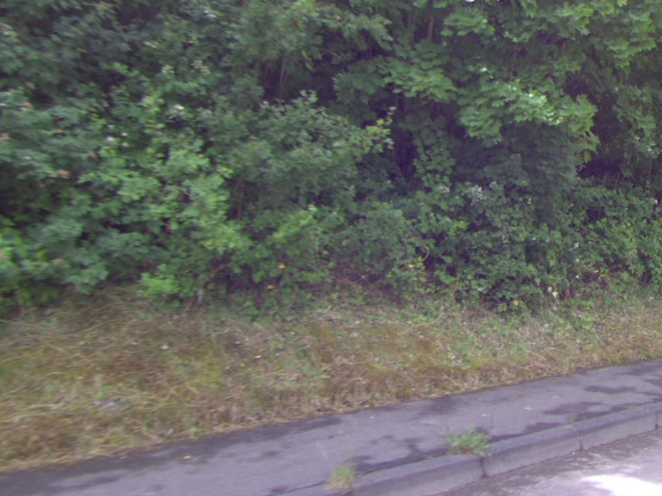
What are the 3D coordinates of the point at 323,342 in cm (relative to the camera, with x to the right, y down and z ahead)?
(-4, 81, 642)

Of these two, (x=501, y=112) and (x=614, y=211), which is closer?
(x=501, y=112)

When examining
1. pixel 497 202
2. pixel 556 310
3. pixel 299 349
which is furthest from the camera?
pixel 556 310

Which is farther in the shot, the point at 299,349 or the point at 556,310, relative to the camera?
the point at 556,310

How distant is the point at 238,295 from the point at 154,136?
148 centimetres

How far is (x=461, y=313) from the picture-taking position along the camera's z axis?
780cm

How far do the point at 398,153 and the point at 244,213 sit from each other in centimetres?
380

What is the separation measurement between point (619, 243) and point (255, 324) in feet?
17.8

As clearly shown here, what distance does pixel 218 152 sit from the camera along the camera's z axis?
20.5ft

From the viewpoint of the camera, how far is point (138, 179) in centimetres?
584

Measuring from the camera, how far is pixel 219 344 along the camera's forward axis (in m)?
5.98

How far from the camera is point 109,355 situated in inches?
218

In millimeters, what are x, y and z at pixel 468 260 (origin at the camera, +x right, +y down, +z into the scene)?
(1633, 146, 8331)

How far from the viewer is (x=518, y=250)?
26.5ft

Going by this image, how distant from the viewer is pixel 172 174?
6.54 meters

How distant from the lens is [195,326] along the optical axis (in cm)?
614

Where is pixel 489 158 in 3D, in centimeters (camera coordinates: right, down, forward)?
(188, -101, 827)

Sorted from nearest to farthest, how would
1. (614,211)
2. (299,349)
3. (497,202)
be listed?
(299,349), (497,202), (614,211)

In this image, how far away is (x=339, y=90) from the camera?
26.2ft

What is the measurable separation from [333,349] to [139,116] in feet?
8.14

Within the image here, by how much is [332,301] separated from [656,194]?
6757 mm

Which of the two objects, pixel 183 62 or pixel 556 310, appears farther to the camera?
pixel 556 310

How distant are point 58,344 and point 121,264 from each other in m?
0.93
